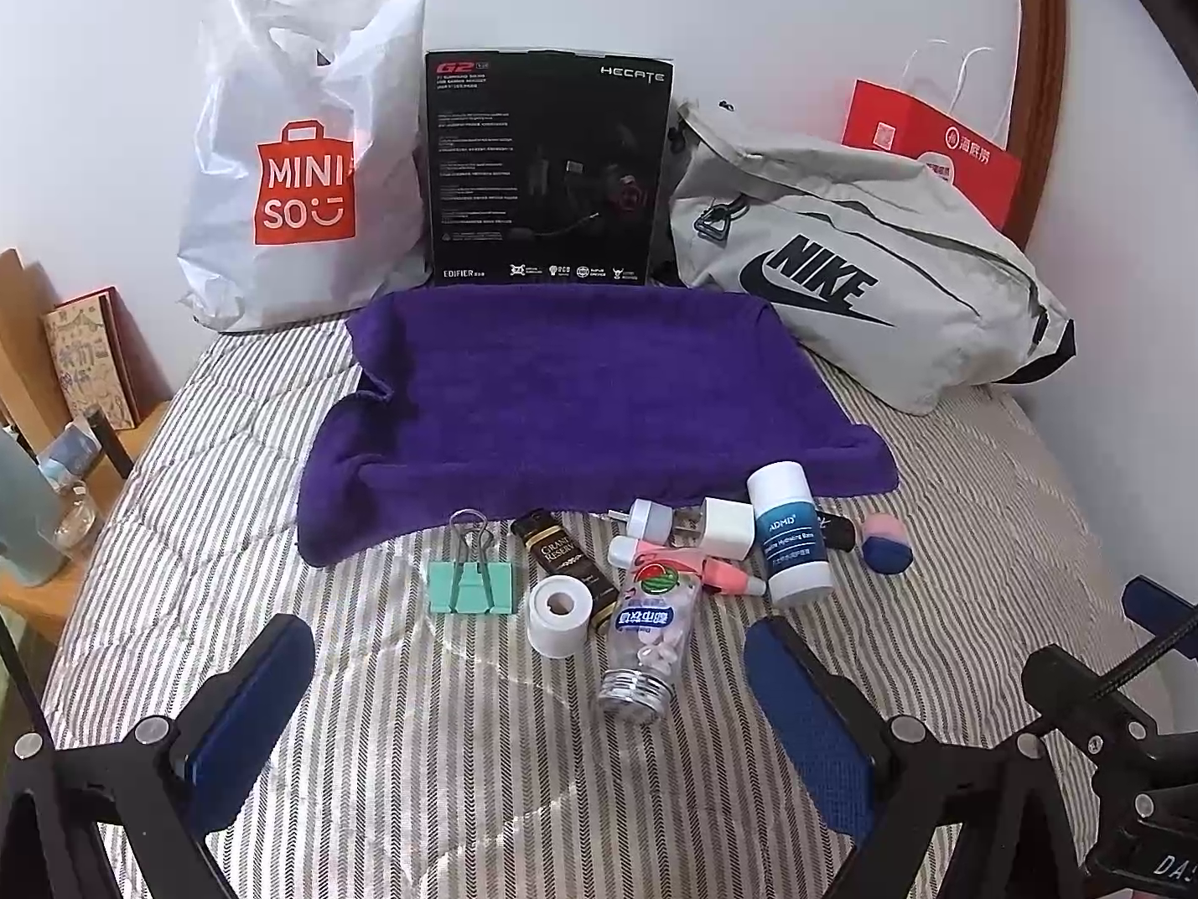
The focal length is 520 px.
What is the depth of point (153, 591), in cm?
24.6
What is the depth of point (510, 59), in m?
0.321
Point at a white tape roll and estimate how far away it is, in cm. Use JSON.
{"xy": [559, 606], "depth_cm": 23.5}
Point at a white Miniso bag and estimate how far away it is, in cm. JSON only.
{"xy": [303, 216], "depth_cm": 34.5}
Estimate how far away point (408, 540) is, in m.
0.282
